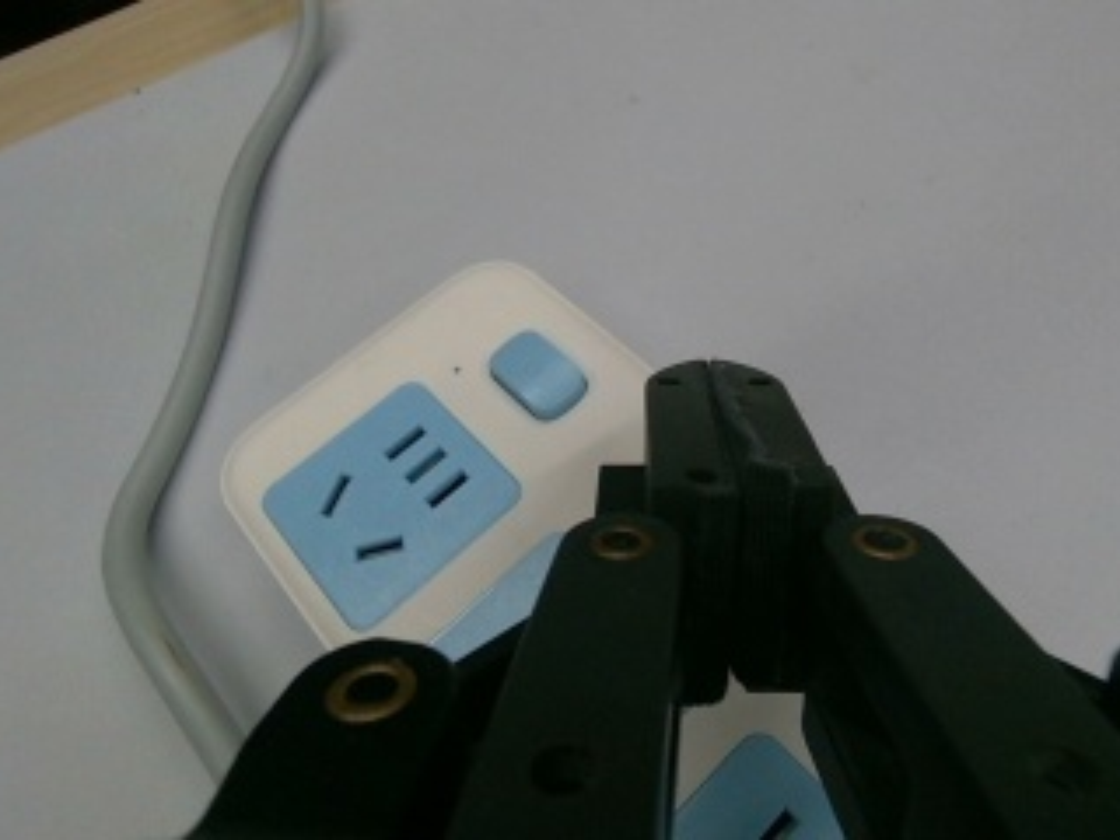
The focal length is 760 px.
Assess: is the blue switch too wide for a finger spread of 3 centimeters? (Y/N)
N

Where the white power strip @ [421, 474] currently is, that's where the blue switch @ [537, 372] should go; what's the move in the camera's left/right, up/down and forward/back directions?
left 1.9 centimeters, down 1.8 centimeters and back 0.6 centimeters

